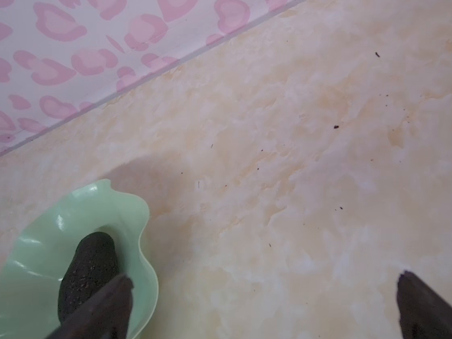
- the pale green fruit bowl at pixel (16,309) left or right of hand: left
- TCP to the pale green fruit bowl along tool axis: 120 millimeters
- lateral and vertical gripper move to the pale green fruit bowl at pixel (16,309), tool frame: 260 millimeters left, 199 millimeters down
